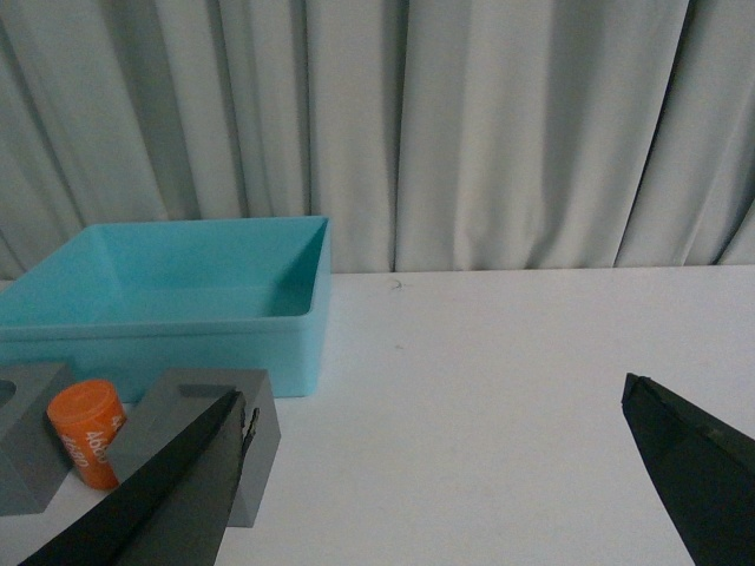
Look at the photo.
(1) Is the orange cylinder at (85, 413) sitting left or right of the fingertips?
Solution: Left
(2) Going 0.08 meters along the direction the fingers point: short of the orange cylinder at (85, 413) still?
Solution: Yes
